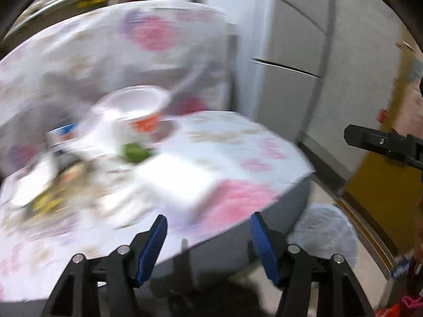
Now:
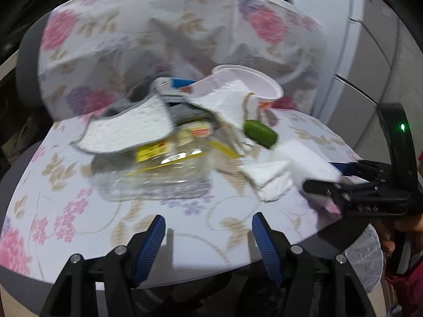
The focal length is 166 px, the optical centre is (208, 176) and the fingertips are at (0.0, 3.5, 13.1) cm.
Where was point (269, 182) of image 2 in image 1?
[119, 208]
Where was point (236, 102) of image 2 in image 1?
[106, 133]
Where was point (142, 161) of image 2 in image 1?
[37, 209]
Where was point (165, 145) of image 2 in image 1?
[51, 193]
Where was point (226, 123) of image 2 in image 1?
[91, 160]
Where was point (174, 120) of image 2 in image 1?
[55, 169]
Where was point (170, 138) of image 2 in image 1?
[54, 186]
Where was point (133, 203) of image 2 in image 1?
[37, 241]
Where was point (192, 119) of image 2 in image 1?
[70, 163]
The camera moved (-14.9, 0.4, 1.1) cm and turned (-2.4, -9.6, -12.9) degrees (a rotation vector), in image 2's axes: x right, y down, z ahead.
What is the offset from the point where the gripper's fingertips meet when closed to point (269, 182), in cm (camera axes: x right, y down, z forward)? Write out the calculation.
Match in image 1: (119, 208)
Lens distortion: too large to triangulate
Estimated depth ≈ 17.7 cm
Right of the camera ≈ 6.9 cm
Down from the camera ≈ 0.6 cm
Offset = (right, down, depth) − fingertips = (6.9, 0.6, 17.7) − (0.0, 3.5, 13.1) = (6.9, -2.9, 4.6) cm
If I closed now, would that point be between the fingertips? no
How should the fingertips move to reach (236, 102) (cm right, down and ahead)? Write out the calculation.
Match in image 1: (106, 133)
Lens distortion: too large to triangulate
Estimated depth ≈ 24.8 cm
Right of the camera ≈ 4.6 cm
Down from the camera ≈ -12.2 cm
Offset = (right, down, depth) − fingertips = (4.6, -12.2, 24.8) − (0.0, 3.5, 13.1) = (4.6, -15.7, 11.7) cm
If I closed now, would that point be between the fingertips? no
